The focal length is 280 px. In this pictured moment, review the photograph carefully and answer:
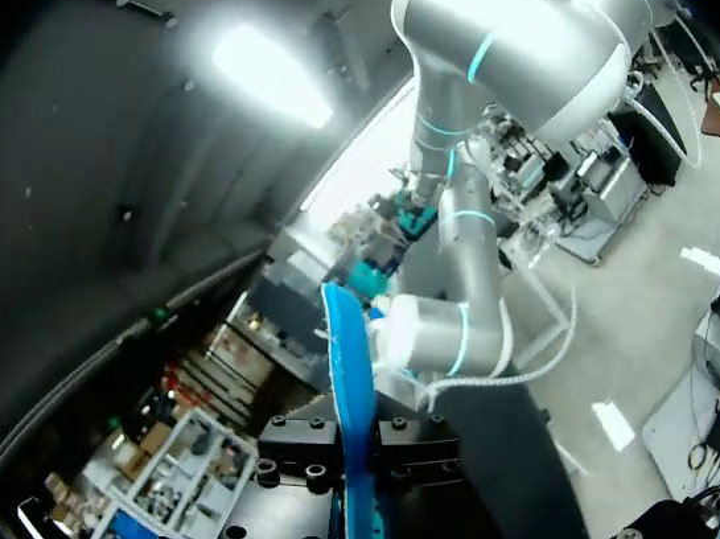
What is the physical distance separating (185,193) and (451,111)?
10.769ft

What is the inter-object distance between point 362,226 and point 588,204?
5.036 meters

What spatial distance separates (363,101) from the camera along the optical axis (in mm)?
4811

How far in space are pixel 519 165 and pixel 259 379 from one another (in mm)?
4539

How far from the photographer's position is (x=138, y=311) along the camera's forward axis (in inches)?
102.41

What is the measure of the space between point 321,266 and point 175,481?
5.390 m

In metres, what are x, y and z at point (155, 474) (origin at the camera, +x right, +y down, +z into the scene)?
(-1.644, 1.579, 1.295)

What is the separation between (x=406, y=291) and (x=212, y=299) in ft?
13.363

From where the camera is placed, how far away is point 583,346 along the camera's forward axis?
3.447 ft

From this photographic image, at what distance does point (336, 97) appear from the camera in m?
4.269

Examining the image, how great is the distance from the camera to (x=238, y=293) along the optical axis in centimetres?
522.6

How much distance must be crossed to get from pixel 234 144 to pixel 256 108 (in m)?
0.592

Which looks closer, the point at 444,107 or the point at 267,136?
the point at 444,107

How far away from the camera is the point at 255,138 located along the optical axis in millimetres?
3607

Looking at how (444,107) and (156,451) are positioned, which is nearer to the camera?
(444,107)

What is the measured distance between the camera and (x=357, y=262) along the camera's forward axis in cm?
219.0

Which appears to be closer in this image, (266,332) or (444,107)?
(444,107)

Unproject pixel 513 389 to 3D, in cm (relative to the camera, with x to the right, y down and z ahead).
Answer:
(33.2, 24.9, 49.5)

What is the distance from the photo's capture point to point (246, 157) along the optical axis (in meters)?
3.831

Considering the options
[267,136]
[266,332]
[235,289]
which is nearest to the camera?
[267,136]

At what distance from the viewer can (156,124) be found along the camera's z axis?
5.925ft

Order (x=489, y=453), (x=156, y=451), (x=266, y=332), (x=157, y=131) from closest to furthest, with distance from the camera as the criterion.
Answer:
(x=489, y=453) → (x=156, y=451) → (x=157, y=131) → (x=266, y=332)

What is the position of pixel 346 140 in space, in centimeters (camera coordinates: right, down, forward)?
(-25.6, -260.1, 520.7)
